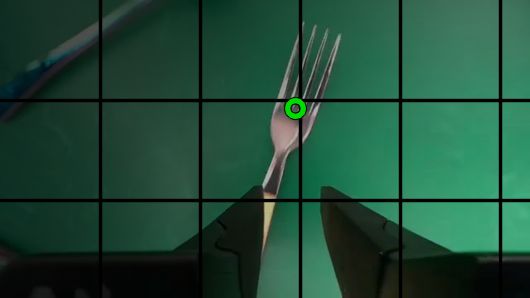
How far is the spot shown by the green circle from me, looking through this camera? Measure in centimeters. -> 14.6
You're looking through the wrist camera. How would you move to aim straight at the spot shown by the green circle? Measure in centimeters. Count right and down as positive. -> 0.5, -2.8
